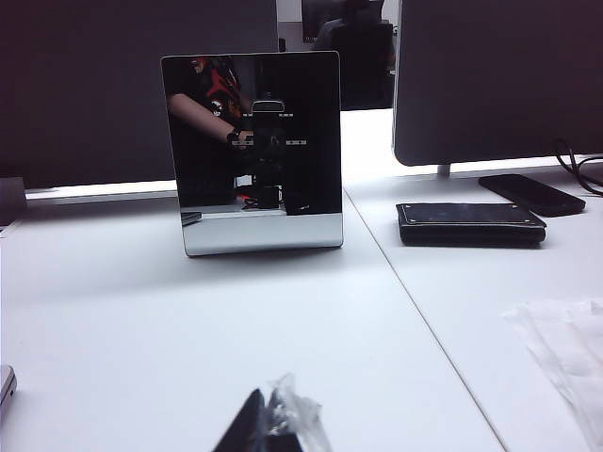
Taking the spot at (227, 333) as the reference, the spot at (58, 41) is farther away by 0.247 metres.
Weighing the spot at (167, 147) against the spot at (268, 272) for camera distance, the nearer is the spot at (268, 272).
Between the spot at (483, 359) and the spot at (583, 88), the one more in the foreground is the spot at (483, 359).
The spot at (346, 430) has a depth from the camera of 0.292 metres.
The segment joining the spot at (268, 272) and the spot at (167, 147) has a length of 0.357 metres.
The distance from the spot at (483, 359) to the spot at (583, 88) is 0.640 metres.
